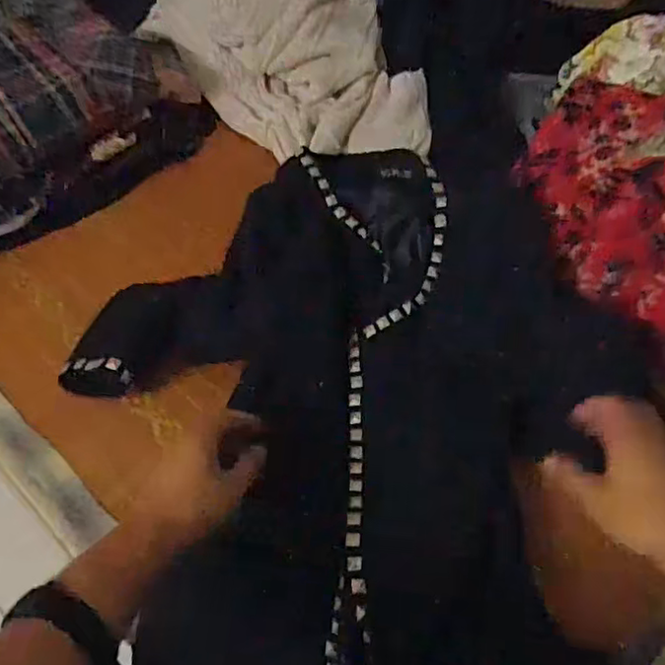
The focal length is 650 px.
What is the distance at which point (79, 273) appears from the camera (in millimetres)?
821

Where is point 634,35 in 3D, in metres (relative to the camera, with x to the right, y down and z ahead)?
(0.405, -0.396, 0.902)

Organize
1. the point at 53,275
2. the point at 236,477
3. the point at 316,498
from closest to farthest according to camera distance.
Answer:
the point at 236,477, the point at 316,498, the point at 53,275

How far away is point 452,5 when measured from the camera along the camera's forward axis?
0.975 metres

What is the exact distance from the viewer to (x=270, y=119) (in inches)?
35.13

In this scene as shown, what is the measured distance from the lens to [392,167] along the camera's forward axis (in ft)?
2.612

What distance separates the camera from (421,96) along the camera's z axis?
90.5 cm

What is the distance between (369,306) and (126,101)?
0.417 metres

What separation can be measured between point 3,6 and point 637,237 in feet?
2.729

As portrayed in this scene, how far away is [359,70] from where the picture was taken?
0.882m

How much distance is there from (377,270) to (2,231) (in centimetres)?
45.7

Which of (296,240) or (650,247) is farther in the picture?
(296,240)

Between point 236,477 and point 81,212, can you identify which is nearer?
point 236,477

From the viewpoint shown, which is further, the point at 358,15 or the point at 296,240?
the point at 358,15

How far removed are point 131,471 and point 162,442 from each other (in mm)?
42

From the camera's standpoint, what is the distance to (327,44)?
0.886 m

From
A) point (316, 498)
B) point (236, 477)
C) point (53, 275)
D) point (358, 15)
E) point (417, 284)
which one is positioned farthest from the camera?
point (358, 15)

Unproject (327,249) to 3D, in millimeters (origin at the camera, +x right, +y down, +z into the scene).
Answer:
(-7, -94, 753)

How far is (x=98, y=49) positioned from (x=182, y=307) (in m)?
0.363

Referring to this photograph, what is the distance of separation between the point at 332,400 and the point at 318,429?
36 mm

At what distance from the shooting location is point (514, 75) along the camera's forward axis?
94.9 centimetres

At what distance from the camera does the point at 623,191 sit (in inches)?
26.11

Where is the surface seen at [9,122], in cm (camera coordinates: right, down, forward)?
(-37.9, -24.4, 77.3)
